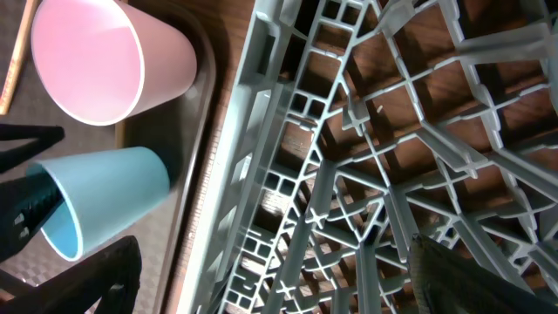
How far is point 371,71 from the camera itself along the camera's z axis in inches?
8.12

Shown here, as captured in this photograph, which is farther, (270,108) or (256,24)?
(270,108)

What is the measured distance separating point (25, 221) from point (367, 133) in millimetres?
253

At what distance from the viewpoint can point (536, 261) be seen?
19.1 centimetres

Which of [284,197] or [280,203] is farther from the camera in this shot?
[280,203]

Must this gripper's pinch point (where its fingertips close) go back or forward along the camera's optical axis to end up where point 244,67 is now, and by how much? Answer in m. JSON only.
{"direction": "forward", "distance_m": 0.034}

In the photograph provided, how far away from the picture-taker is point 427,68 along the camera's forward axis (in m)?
0.182

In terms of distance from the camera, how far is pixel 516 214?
0.186m

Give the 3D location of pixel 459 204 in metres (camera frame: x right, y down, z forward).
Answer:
(0.140, 0.037, 0.215)

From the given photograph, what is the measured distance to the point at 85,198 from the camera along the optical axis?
190 mm

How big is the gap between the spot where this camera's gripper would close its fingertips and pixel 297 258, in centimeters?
9.8

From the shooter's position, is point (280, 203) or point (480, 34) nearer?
point (480, 34)

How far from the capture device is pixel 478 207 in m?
0.213

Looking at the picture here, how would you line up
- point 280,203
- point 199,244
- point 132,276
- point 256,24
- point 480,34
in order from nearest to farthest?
point 132,276 → point 256,24 → point 199,244 → point 480,34 → point 280,203

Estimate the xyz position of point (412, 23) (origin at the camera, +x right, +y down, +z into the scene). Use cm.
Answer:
(9.3, -9.0, 19.1)

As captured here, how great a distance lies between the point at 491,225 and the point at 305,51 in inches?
7.25

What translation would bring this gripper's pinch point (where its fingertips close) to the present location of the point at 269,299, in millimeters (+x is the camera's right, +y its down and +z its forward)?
(-5, 76, 123)

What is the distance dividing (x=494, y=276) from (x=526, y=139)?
0.599 feet

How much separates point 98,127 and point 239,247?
7.15 inches

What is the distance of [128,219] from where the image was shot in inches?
8.94

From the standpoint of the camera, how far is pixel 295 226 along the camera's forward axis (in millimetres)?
239

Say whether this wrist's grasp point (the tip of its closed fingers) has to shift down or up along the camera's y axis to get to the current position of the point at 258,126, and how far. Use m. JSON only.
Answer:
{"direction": "up", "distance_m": 0.053}

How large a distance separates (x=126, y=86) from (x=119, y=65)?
1.7cm

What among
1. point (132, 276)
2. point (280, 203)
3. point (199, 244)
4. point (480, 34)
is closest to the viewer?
point (132, 276)

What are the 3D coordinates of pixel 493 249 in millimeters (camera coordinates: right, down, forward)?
(129, 55, 166)

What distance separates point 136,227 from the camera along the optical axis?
301 millimetres

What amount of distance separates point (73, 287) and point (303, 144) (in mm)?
187
